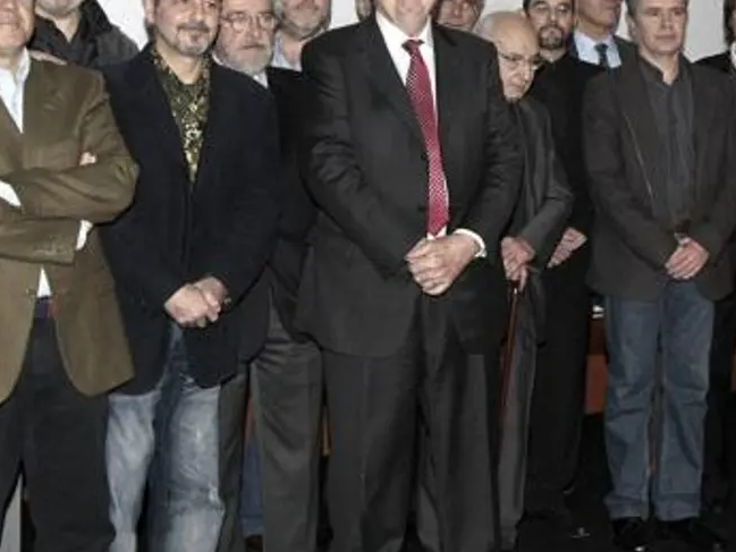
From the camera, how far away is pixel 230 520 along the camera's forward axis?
3634mm

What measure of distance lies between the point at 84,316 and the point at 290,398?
89 cm

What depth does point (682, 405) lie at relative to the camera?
13.0ft

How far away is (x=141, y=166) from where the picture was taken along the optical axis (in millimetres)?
2924

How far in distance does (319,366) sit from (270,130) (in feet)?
2.30

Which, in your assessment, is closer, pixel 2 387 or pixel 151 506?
pixel 2 387

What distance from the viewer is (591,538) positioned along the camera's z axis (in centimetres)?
412

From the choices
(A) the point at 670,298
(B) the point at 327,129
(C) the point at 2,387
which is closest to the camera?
(C) the point at 2,387

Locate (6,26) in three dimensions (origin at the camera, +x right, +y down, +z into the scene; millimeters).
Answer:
(-686, -477, 2648)

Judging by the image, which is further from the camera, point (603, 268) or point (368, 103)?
point (603, 268)

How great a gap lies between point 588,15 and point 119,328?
7.53 ft

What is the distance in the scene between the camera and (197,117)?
3043mm

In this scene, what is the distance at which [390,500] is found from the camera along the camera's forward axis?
3.26m

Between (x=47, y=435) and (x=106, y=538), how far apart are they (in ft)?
0.84

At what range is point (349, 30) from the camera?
10.5 feet

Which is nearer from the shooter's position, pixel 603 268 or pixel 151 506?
pixel 151 506

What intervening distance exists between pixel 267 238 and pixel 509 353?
810 mm

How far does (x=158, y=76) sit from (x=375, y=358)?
0.80 m

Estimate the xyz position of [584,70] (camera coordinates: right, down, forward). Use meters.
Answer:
(0.68, -0.64, 4.21)

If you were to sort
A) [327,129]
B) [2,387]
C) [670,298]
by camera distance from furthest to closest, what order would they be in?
[670,298], [327,129], [2,387]

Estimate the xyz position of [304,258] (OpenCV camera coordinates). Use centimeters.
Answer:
(-16, -4, 347)

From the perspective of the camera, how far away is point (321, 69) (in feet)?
10.4

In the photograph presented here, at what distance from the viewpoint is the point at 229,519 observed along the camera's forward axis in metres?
3.63
